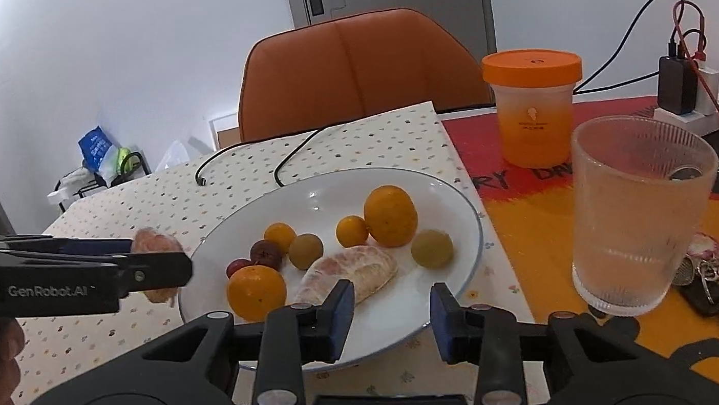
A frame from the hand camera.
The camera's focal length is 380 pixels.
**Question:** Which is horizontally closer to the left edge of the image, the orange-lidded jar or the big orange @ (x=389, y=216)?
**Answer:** the big orange

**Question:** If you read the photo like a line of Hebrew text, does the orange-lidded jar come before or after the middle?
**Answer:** before

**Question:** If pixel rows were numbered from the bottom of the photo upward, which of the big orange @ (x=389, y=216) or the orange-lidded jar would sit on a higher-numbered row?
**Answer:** the orange-lidded jar

